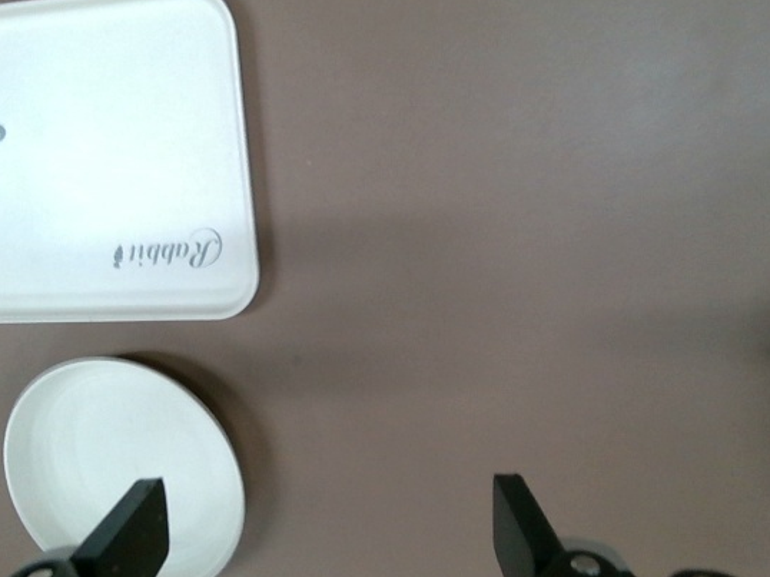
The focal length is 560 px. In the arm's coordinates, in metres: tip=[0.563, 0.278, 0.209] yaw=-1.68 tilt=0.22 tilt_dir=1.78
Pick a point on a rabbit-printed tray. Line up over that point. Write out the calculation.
Rabbit-printed tray: pixel (79, 153)
Spot straight below the gripper: (413, 316)
Error right in the picture ≈ -0.232 m
Error up in the picture ≈ 0.110 m
Picture right, in the arm's axes = (cos(yaw), sin(yaw)) = (cos(-1.68), sin(-1.68)) = (-0.109, -0.994)
Picture up, in the arm's axes = (-sin(yaw), cos(yaw)) = (0.994, -0.109)
Move = error right × picture right + error up × picture up = -0.232 × (-0.109, -0.994) + 0.110 × (0.994, -0.109) = (0.135, 0.219) m
New position = tip + move = (0.563, 0.278) + (0.135, 0.219) = (0.698, 0.497) m
Length of the move = √(0.135² + 0.219²) = 0.257 m
Lined up to begin with (within 0.02 m)? 0.257 ≥ 0.02, so no
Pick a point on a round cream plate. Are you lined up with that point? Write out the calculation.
Round cream plate: pixel (119, 474)
Spot straight below the gripper: (413, 316)
Error right in the picture ≈ -0.233 m
Error up in the picture ≈ -0.136 m
Picture right, in the arm's axes = (cos(yaw), sin(yaw)) = (cos(-1.68), sin(-1.68)) = (-0.109, -0.994)
Picture up, in the arm's axes = (-sin(yaw), cos(yaw)) = (0.994, -0.109)
Move = error right × picture right + error up × picture up = -0.233 × (-0.109, -0.994) + (-0.136) × (0.994, -0.109) = (-0.110, 0.246) m
New position = tip + move = (0.563, 0.278) + (-0.110, 0.246) = (0.453, 0.524) m
Length of the move = √((-0.110)² + 0.246²) = 0.269 m
Lined up (within 0.02 m)? 0.269 ≥ 0.02, so no
